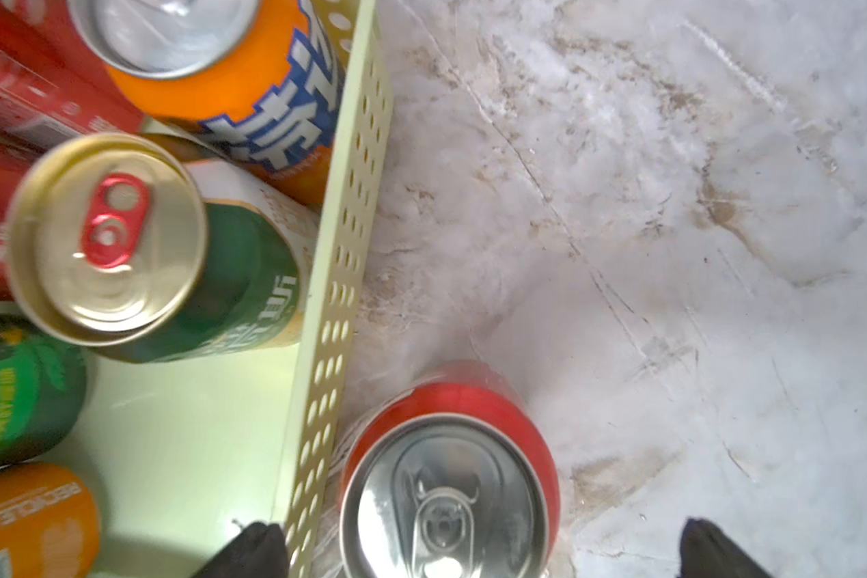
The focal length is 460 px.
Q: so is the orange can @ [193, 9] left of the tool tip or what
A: Yes.
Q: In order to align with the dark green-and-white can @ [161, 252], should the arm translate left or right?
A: left
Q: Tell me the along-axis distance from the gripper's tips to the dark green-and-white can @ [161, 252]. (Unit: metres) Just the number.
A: 0.051
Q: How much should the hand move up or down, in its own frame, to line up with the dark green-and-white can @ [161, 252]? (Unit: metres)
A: up: 0.039
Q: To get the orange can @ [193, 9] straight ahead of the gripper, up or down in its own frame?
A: up
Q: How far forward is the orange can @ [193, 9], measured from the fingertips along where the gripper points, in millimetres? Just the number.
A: 86
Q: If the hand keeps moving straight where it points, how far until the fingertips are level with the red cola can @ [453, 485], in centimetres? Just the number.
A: 2.5
